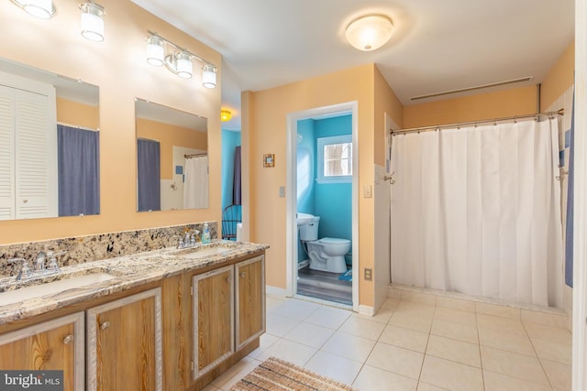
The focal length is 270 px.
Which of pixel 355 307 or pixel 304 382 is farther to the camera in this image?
pixel 355 307

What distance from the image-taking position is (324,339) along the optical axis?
222 centimetres

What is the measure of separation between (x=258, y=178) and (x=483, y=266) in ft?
8.49

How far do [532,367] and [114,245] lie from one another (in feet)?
9.26

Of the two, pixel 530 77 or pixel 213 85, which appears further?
pixel 530 77

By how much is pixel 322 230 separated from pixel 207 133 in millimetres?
2865

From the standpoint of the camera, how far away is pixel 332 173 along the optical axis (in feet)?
14.9

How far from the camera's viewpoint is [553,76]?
8.71 ft

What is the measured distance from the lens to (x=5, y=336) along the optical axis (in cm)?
89

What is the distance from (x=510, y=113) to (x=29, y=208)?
441cm

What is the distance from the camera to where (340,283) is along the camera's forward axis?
11.7 ft

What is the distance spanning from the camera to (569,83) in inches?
89.5

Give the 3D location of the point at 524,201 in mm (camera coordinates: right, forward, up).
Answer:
(2205, 2609, -61)

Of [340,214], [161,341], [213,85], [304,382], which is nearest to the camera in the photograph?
[161,341]

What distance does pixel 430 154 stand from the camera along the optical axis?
3025mm

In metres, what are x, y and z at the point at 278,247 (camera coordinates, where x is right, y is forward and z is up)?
(-0.18, 3.16, -0.61)

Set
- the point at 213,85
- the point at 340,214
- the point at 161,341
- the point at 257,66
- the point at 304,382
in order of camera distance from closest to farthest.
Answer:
the point at 161,341
the point at 304,382
the point at 213,85
the point at 257,66
the point at 340,214

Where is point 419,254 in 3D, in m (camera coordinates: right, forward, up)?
(1.42, 3.07, -0.66)

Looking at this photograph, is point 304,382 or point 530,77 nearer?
point 304,382

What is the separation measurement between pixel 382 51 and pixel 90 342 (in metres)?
2.75

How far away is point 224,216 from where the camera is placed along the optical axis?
16.9ft

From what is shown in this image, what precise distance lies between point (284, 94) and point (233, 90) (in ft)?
2.14

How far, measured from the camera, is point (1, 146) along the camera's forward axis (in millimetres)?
1237
